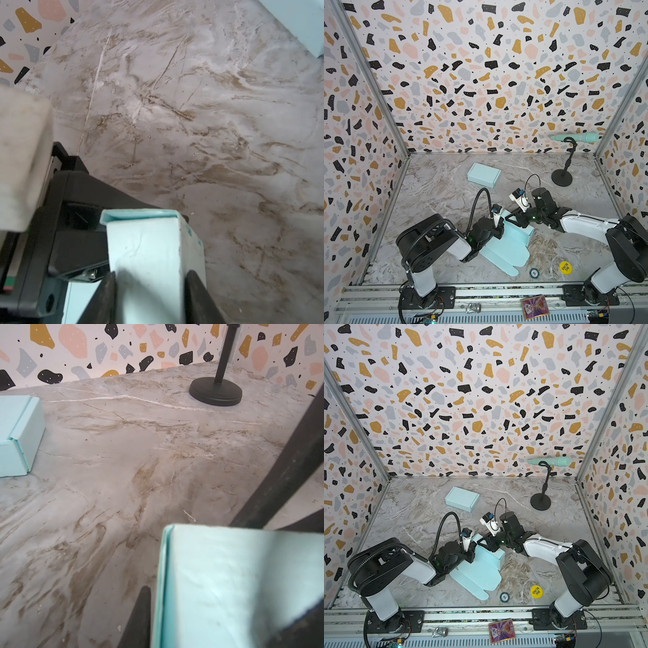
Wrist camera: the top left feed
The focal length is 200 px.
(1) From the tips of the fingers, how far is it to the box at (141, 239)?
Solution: I'd put it at 2.0 cm.
